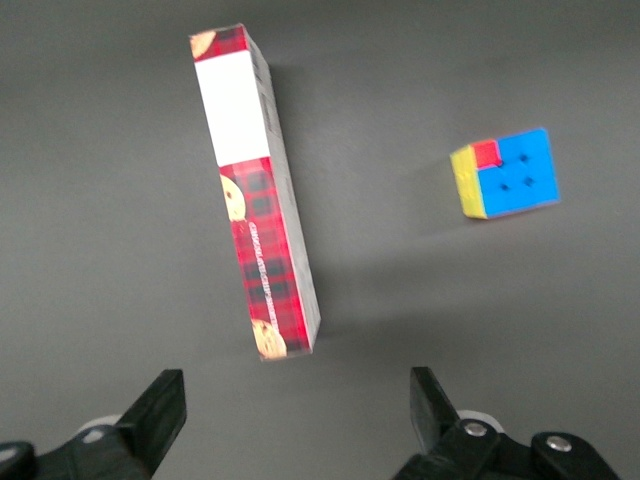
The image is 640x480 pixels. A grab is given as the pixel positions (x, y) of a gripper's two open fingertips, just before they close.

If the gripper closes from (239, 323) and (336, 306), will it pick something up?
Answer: No

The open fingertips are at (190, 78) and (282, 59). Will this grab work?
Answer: No

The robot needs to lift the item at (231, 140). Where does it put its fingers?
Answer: [[225, 208], [300, 192]]

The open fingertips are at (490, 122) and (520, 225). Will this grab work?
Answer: Yes

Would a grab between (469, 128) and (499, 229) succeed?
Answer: Yes

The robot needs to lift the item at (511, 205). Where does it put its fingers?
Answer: [[487, 226], [510, 124]]

